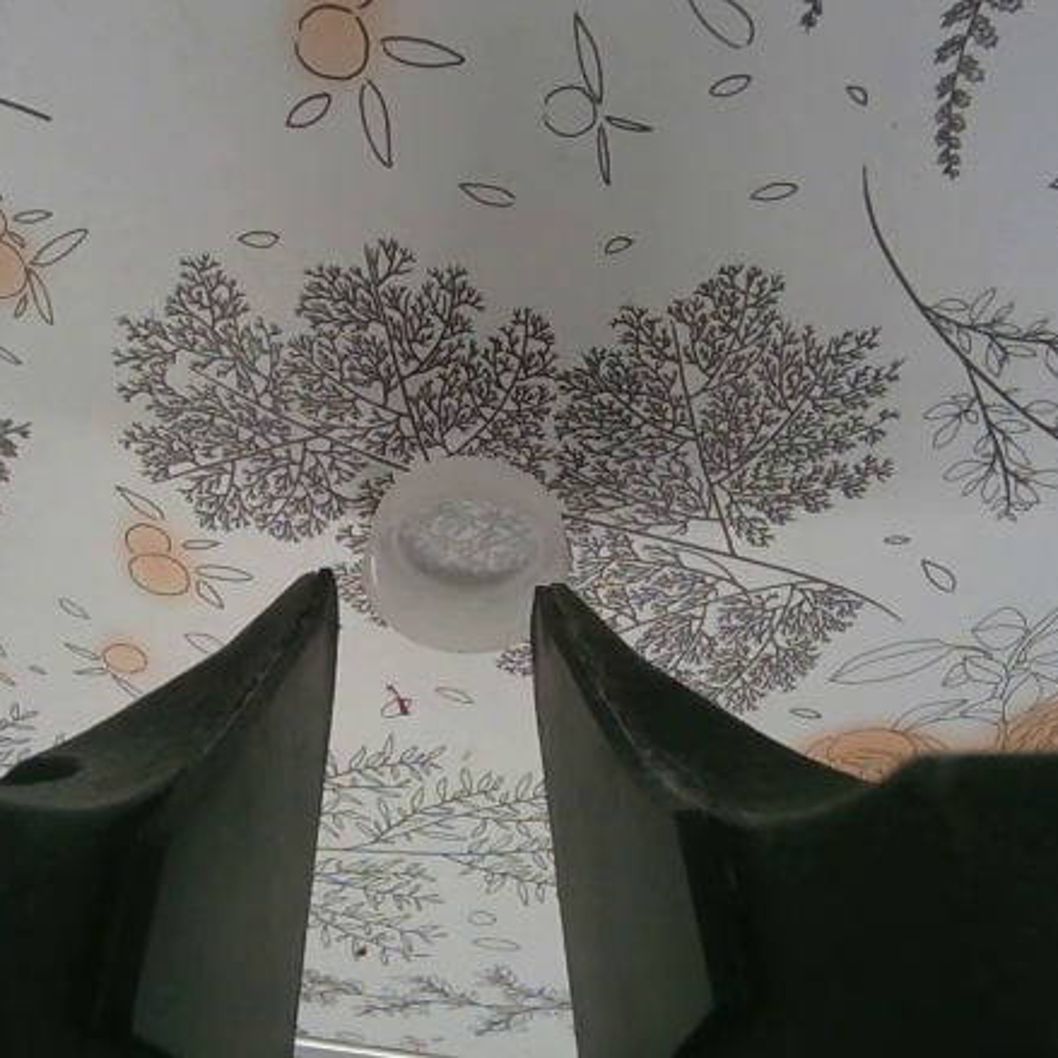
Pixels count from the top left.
how wide would u say the white bottle cap at column 468, row 533 is
Report lengths in cm. Reply in plain English. I'd put it at 3.4 centimeters.
How far off is the white bottle cap at column 468, row 533 from whoever took this picture, in cm? Reply in plain English. 16.1 centimeters.
